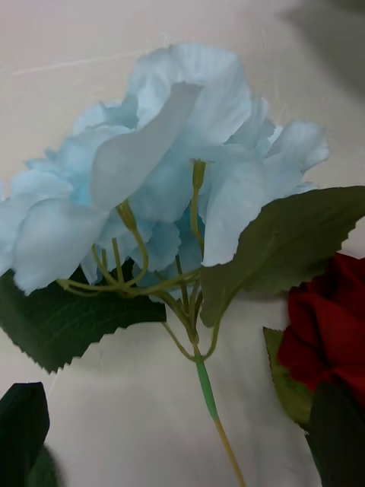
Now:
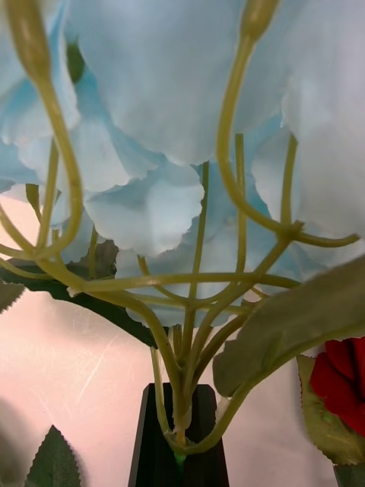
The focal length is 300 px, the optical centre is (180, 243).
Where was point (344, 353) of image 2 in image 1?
[307, 322]
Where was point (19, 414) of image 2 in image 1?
out of view
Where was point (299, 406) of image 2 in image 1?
[272, 382]
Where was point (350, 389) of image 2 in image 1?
[315, 356]
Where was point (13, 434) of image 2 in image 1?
out of view
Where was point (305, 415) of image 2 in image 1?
[277, 389]
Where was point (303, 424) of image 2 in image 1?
[278, 399]
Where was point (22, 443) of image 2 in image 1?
out of view
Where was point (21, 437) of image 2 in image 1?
out of view
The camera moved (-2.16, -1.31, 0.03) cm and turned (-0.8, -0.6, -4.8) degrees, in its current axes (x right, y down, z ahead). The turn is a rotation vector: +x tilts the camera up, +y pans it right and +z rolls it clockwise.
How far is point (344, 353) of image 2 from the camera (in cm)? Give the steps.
Match in image 1: (307, 322)
Lens distortion: small
With the camera's turn undone = (307, 322) rotated by (0.8, 0.6, 4.8) degrees = (303, 328)
Disparity in x = 303 - 344 = -41 px
Pixels from centre = 303 - 180 = 123 px
Depth = (focal length × move right - pixels from centre × move ahead) / disparity = (300 × (-2.16) - 123 × 0.03) / (-41) = (-648 - 3.69) / (-41) = -651.69 / (-41) = 15.9 cm
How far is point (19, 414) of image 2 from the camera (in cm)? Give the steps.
Match in image 1: out of view, so can't triangulate
Depth by eye ≈ 16.9 cm
